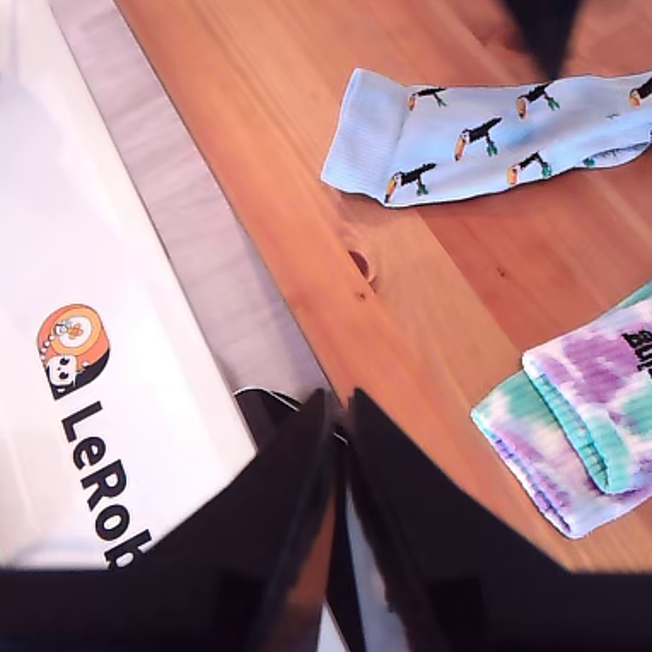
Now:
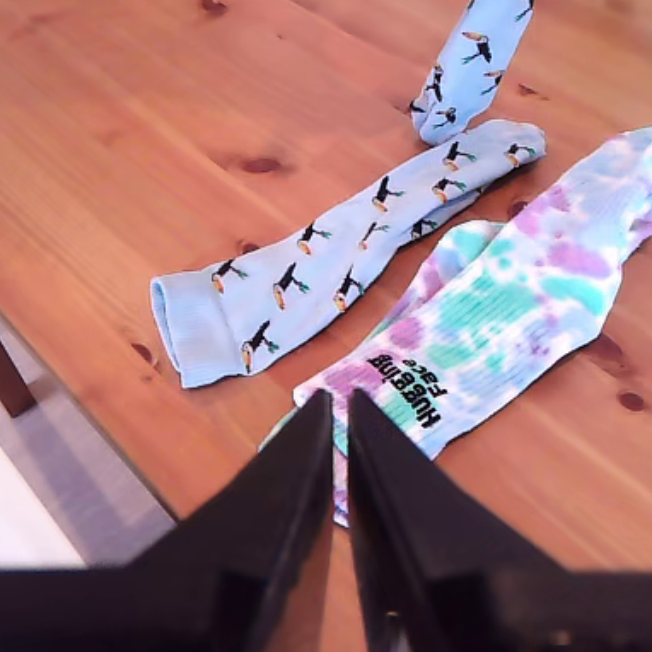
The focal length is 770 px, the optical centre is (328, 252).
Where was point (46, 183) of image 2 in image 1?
[282, 39]
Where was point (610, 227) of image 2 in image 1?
out of view
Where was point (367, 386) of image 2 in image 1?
[617, 369]
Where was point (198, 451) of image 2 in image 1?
[404, 394]
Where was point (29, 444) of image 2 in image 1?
[249, 251]
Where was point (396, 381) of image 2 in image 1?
out of view
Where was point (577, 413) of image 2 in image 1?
out of view
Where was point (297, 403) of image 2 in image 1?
[525, 369]
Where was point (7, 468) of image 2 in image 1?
[209, 372]
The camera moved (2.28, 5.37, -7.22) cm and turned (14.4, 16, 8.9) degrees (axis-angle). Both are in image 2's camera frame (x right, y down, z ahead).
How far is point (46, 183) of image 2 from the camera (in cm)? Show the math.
Match in image 1: (282, 39)
Lens distortion: small
Corrected for the turn = (282, 39) rotated by (-14.4, -16, -8.9) degrees = (43, 258)
Parallax in y = 258 - 183 = 75 px
Pixels from centre = 258 - 252 = 6 px
Depth = (focal length × move down - pixels from centre × move ahead) / parallax = (770 × 5.37 - 6 × (-7.22)) / 75 = (4134.9 - (-43.32)) / 75 = 4178.22 / 75 = 55.7 cm
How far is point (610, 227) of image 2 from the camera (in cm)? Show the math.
Match in image 1: out of view, so can't triangulate
Estimated depth ≈ 44.6 cm
